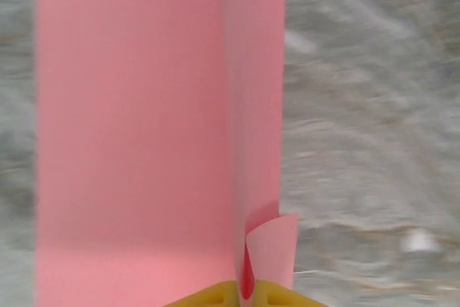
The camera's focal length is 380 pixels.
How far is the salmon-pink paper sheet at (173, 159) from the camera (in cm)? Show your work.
Real size: about 19.0 cm
Edge pixels: (38, 159), (279, 159)
Apparent size = 279 - 38 = 241 px
Depth = focal length * real size / apparent size = 380 * 19.0 / 241 = 30.0 cm
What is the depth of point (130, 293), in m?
0.28
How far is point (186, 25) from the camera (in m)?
0.30
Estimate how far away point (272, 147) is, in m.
0.29
